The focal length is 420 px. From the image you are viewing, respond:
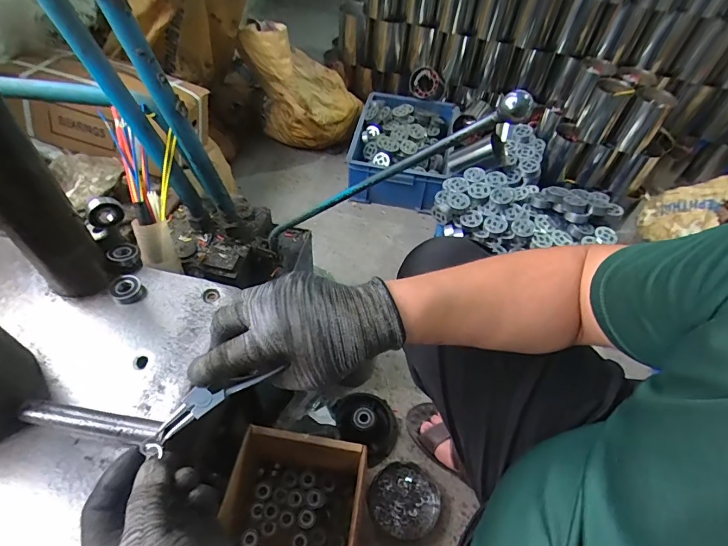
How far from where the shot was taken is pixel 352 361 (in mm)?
340

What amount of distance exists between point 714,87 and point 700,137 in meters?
0.155

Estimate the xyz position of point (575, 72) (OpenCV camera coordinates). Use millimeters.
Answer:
(763, -721, 1504)

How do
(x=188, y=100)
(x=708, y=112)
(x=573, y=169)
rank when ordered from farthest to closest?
(x=708, y=112) → (x=573, y=169) → (x=188, y=100)

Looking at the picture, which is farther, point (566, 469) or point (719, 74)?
point (719, 74)

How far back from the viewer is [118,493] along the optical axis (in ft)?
0.980

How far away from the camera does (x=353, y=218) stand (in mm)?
1259

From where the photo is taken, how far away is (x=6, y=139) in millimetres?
356

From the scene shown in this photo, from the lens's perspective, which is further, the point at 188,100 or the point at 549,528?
the point at 188,100

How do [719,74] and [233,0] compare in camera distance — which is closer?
[233,0]

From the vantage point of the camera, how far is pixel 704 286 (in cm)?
26.4

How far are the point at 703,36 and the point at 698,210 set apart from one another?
0.612 m

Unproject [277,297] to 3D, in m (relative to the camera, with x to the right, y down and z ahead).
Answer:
(-0.069, 0.020, 0.334)

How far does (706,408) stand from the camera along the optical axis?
0.228m

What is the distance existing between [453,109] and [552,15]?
1.639 ft

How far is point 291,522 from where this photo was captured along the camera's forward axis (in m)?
0.727

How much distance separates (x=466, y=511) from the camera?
777mm

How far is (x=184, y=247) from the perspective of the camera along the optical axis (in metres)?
0.656

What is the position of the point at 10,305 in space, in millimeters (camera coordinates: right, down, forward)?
(-407, 37, 480)

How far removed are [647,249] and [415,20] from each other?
1323 mm

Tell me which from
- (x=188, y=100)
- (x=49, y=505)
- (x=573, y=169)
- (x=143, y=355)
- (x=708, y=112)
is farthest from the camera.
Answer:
(x=708, y=112)

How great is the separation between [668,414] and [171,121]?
562mm

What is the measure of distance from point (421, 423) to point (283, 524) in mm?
318
